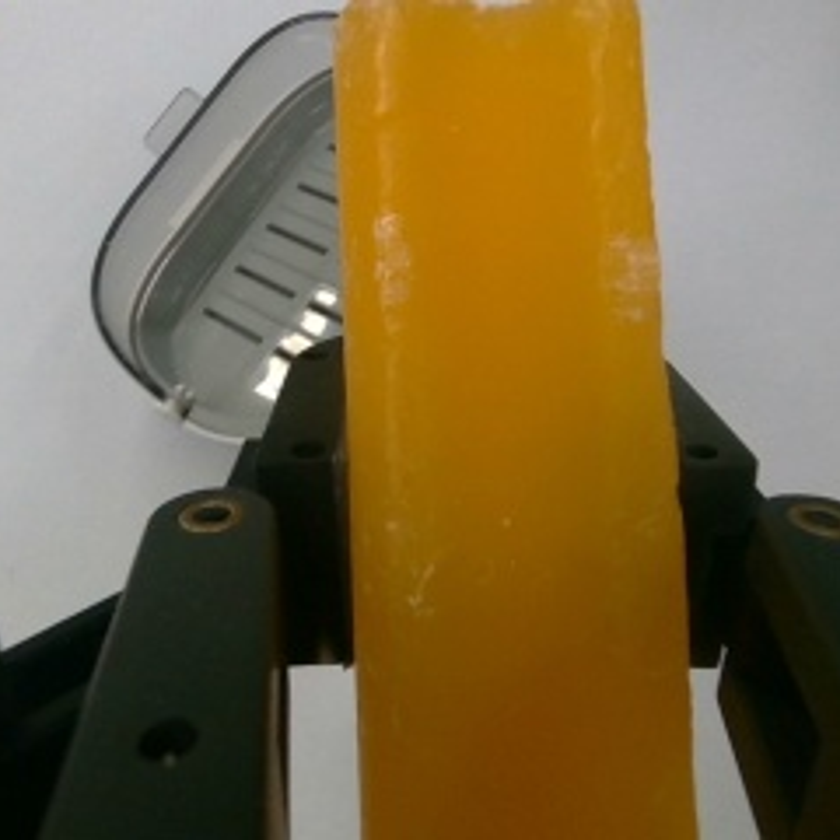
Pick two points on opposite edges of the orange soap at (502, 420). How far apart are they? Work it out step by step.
Actual size ≈ 3.4 cm
Edge pixels: (348, 427), (673, 413)
Size in the image = √((673 - 348)² + (427 - 413)²) = 325 px
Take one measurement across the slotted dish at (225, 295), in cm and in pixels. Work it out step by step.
Actual size ≈ 9.5 cm
Edge pixels: (214, 86), (218, 436)
Size in the image = √((218 - 214)² + (436 - 86)²) = 350 px
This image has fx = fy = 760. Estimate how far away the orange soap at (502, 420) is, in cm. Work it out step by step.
Distance = focal length · actual size / size in the image = 760 · 3.4 / 325 = 8.0 cm
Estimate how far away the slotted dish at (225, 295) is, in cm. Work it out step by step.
Distance = focal length · actual size / size in the image = 760 · 9.5 / 350 = 20.6 cm
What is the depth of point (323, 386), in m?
0.100
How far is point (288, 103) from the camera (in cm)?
23.6
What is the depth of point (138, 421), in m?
0.254
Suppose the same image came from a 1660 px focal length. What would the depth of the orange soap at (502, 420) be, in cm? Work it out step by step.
Distance = focal length · actual size / size in the image = 1660 · 3.4 / 325 = 17.4 cm
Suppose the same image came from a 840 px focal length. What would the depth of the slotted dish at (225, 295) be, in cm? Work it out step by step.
Distance = focal length · actual size / size in the image = 840 · 9.5 / 350 = 22.8 cm
